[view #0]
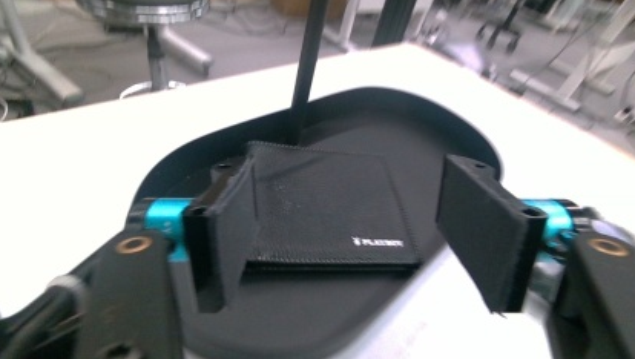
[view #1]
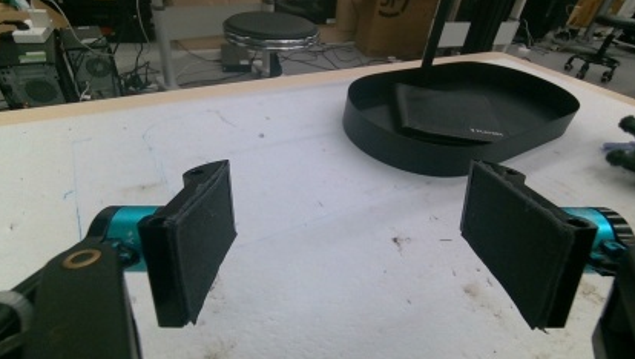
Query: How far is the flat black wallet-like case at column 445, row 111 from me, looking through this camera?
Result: approximately 13.4 inches
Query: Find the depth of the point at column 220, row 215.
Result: approximately 3.6 inches
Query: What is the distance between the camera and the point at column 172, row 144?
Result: approximately 10.8 inches
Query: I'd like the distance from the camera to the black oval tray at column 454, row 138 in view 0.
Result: approximately 12.3 inches
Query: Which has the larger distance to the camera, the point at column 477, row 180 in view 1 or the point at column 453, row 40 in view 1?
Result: the point at column 453, row 40 in view 1
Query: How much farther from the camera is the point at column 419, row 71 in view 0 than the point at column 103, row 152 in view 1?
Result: 8.7 inches
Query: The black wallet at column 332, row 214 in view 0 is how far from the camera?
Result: approximately 8.2 inches
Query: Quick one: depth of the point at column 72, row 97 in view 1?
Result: approximately 47.8 inches
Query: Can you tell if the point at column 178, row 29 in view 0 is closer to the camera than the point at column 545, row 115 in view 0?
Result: no
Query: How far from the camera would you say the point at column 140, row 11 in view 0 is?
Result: approximately 29.6 inches
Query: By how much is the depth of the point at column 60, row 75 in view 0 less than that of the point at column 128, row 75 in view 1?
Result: 16.1 inches
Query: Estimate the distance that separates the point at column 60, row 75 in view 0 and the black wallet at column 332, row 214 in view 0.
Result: approximately 54.8 inches
